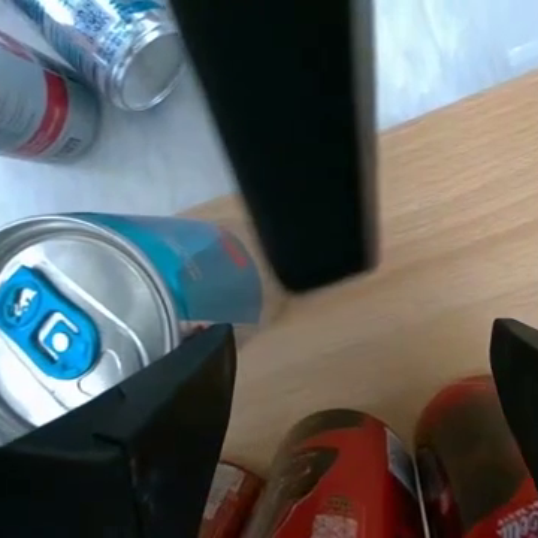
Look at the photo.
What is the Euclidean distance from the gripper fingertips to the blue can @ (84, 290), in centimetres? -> Something like 6.0 cm.
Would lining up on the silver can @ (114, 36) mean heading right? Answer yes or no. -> No.
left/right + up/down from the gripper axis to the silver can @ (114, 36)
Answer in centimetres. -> Shift 10.3 cm left and 7.8 cm up.
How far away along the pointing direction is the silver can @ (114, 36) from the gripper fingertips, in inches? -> Approximately 5.9 in.
